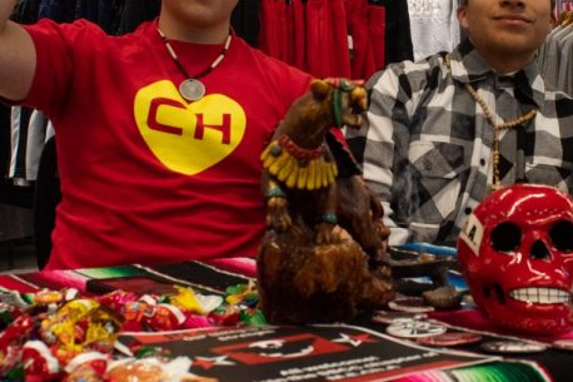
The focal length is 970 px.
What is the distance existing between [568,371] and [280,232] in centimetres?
32

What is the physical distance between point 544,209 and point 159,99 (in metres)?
0.87

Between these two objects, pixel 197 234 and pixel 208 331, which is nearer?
pixel 208 331

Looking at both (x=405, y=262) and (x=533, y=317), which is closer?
(x=533, y=317)

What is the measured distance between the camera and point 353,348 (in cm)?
85

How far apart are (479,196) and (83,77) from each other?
764mm

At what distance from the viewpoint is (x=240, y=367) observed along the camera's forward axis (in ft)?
2.60

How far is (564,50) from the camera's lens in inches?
157

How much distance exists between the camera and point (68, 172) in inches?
68.6

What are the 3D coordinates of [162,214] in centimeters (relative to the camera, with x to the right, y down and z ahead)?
(-20, 4, 164)

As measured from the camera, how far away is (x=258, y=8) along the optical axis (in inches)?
164

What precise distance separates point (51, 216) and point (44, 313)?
1.25m

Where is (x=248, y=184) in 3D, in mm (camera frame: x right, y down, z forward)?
(-65, -11, 1694)

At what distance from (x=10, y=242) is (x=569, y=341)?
4.98 meters

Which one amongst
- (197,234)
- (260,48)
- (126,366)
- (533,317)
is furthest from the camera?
(260,48)

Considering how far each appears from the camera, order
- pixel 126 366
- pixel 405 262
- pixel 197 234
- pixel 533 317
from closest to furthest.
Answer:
pixel 126 366 < pixel 533 317 < pixel 405 262 < pixel 197 234

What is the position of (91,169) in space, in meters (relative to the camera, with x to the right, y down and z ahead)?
(-0.33, -0.04, 1.69)

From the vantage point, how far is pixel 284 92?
1815 mm

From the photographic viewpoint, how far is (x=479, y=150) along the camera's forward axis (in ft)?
6.15

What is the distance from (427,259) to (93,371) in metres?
0.57

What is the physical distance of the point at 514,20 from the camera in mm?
1807

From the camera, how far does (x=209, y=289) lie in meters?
1.23
